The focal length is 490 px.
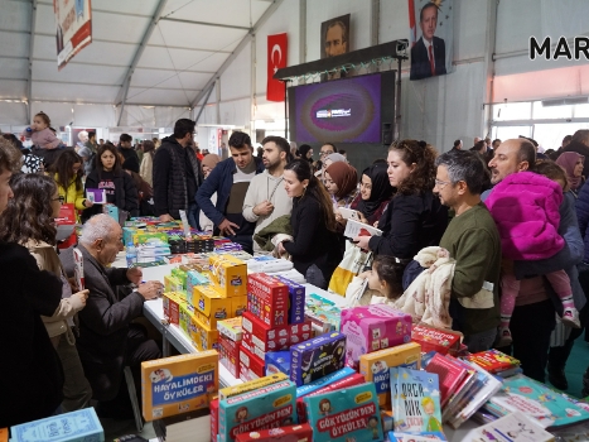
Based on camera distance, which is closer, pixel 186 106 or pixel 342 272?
pixel 342 272

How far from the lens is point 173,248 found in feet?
12.3

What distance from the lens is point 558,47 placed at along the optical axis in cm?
750

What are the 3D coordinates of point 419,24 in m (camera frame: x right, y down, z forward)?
(2.72, -4.27, 10.60)

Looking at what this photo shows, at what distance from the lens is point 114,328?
257 centimetres

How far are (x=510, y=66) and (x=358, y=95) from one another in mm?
3298

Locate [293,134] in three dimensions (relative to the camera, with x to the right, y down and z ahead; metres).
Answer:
(-0.03, -2.44, 13.79)

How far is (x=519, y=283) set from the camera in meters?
2.69

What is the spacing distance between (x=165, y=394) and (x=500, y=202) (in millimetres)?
1958

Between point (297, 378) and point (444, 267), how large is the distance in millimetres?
942

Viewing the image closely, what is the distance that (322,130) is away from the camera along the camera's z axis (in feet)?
41.9

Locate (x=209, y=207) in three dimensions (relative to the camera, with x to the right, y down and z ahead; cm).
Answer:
(-74, -12, 433)

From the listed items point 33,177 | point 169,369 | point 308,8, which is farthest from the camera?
point 308,8

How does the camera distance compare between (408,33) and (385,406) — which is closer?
(385,406)

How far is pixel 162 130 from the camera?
21.5 meters

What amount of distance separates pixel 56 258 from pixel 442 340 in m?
1.87

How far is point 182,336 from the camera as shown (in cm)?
237

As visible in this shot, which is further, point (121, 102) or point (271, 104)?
point (121, 102)

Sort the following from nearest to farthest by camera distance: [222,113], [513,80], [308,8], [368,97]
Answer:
[513,80]
[368,97]
[308,8]
[222,113]

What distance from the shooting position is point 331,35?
13.3 m

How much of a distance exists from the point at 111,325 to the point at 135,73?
59.1 feet

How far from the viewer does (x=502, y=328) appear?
105 inches

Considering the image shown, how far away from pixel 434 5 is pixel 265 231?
8556 millimetres
